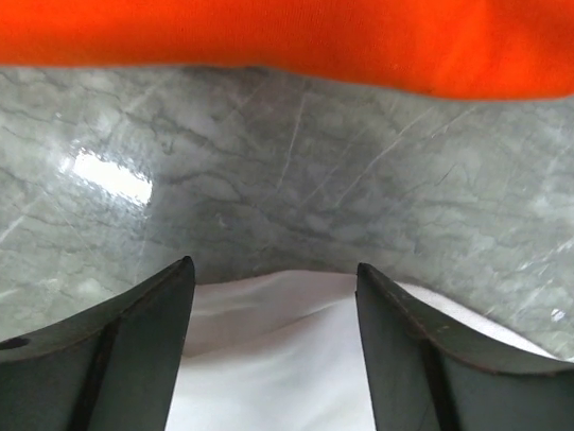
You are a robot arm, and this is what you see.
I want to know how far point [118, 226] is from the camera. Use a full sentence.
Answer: The range from the camera to point [118, 226] is 152 millimeters.
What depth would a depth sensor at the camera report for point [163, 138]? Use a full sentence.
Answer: In this image, the depth of point [163, 138] is roughly 143 millimeters.
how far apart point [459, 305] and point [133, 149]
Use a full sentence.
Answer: Between point [459, 305] and point [133, 149], the distance is 149 millimeters.
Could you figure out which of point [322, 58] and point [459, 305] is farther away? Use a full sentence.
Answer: Seen from the camera, of point [322, 58] and point [459, 305] the further one is point [459, 305].
